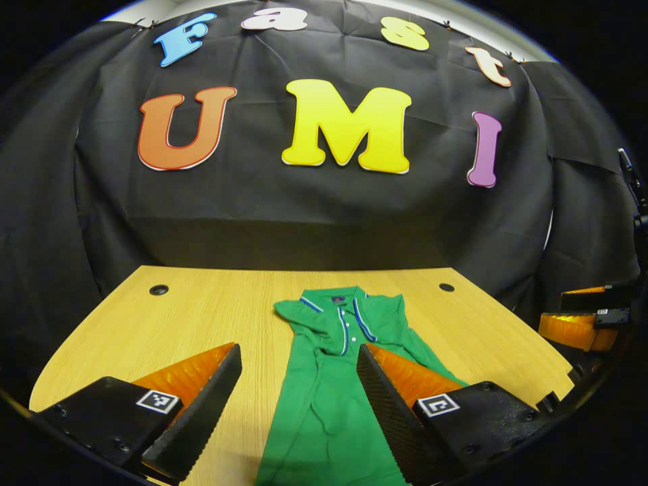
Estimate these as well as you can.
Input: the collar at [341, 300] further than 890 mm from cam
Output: no
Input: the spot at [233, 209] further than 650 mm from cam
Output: no
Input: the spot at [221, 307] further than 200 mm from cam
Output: yes
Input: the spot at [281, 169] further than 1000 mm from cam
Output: no
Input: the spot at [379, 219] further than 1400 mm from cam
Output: no
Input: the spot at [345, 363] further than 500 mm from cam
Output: no
